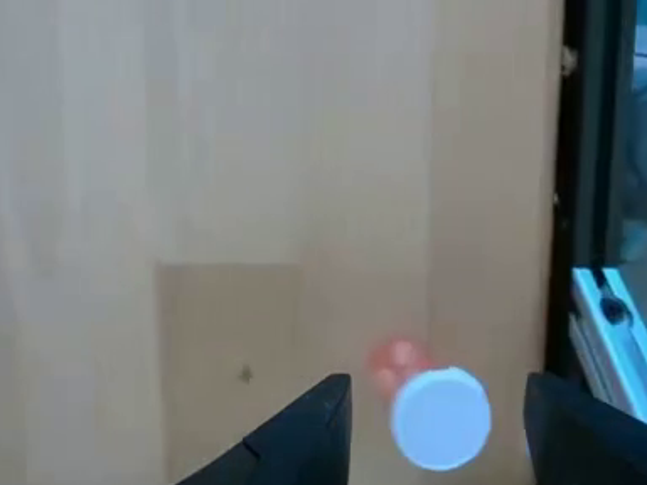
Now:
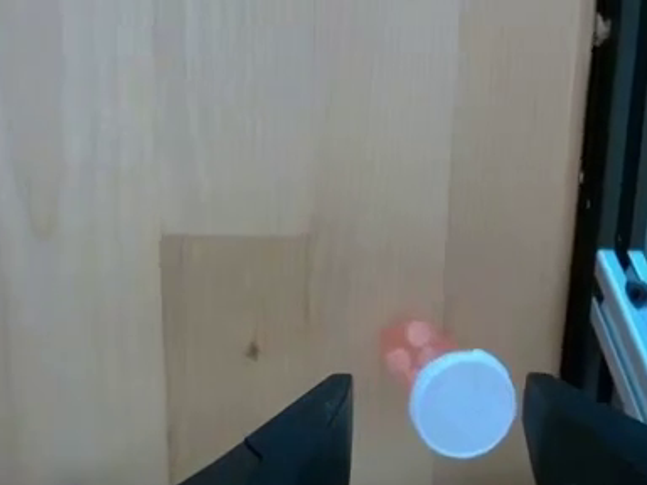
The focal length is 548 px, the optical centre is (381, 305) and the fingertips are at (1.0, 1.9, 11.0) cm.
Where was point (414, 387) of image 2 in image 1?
[396, 405]
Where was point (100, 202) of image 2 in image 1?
[97, 240]
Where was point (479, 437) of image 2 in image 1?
[456, 451]
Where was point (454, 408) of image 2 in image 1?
[433, 424]
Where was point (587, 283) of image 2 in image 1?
[564, 301]
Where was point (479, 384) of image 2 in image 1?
[455, 400]
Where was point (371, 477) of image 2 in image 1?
out of view
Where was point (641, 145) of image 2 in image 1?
[611, 162]
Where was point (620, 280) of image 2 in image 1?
[595, 297]
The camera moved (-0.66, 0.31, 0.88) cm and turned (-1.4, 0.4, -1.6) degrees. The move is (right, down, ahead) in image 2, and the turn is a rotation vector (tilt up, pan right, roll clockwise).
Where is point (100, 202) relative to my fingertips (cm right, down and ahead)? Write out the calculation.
Same point in image 1: (97, 240)
Lens distortion: small
Corrected for the turn = (97, 240) rotated by (1.4, -0.4, 1.6) degrees = (93, 218)
Disparity in y = 218 - 202 = 16 px
Pixels from centre = 218 - 305 = -87 px
Depth = (focal length × move down - pixels from centre × move ahead) / disparity = (548 × 0.31 - (-87) × 0.88) / 16 = (169.88 - (-76.56)) / 16 = 246.44 / 16 = 15.4 cm
Right of the camera = (x - centre x) × depth / focal length = (100 - 381) × 15.4 / 548 = -7.9 cm
Down from the camera = (y - centre y) × depth / focal length = (202 - 305) × 15.4 / 548 = -2.9 cm
From the fingertips = (right, down, depth) - fingertips = (-7.9, -2.9, 15.4) - (1.0, 1.9, 11.0) = (-8.9, -4.8, 4.4) cm
Between the fingers? no
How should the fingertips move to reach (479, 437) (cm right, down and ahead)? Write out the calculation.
Same point in image 1: (456, 451)
Lens distortion: small
Corrected for the turn = (456, 451) rotated by (1.4, -0.4, 1.6) degrees = (448, 439)
Disparity in x = 448 - 479 = -31 px
Pixels from centre = 448 - 381 = 67 px
Depth = (focal length × move right - pixels from centre × move ahead) / disparity = (548 × (-0.66) - 67 × 0.88) / (-31) = (-361.68 - 58.96) / (-31) = -420.64 / (-31) = 13.6 cm
Right of the camera = (x - centre x) × depth / focal length = (479 - 381) × 13.6 / 548 = 2.4 cm
Down from the camera = (y - centre y) × depth / focal length = (437 - 305) × 13.6 / 548 = 3.3 cm
From the fingertips = (right, down, depth) - fingertips = (2.4, 3.3, 13.6) - (1.0, 1.9, 11.0) = (1.4, 1.4, 2.6) cm
Between the fingers? no
